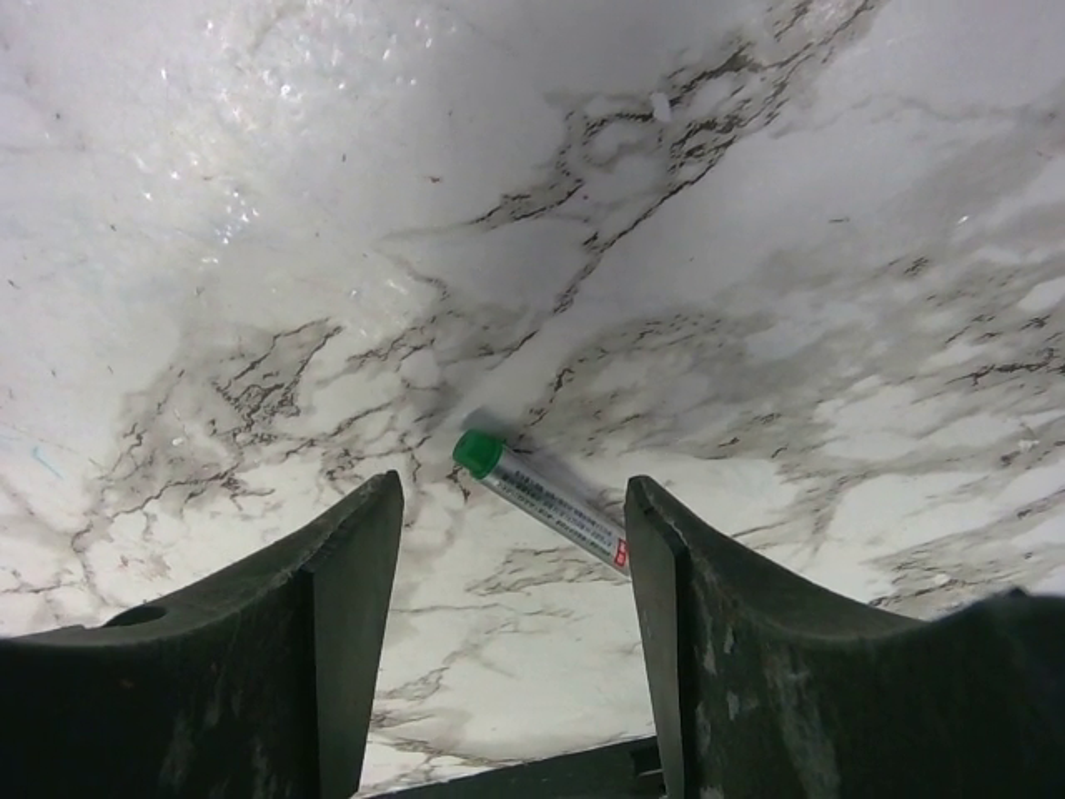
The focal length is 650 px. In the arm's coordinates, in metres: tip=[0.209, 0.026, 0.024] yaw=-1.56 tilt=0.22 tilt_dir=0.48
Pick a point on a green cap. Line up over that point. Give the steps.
Green cap: at (478, 450)
Spot straight below the gripper: (517, 457)
Error right in the picture ≈ -0.009 m
Error up in the picture ≈ 0.004 m
Picture right, in the arm's axes = (cos(yaw), sin(yaw)) = (cos(-1.56), sin(-1.56)) = (0.011, -1.000)
Picture up, in the arm's axes = (-sin(yaw), cos(yaw)) = (1.000, 0.011)
Move = error right × picture right + error up × picture up = -0.009 × (0.011, -1.000) + 0.004 × (1.000, 0.011) = (0.004, 0.009) m
Target = tip + move = (0.209, 0.026) + (0.004, 0.009) = (0.213, 0.035) m
Distance to move = √(0.004² + 0.009²) = 0.010 m
Already lined up (within 0.02 m)? 0.010 < 0.02, so yes
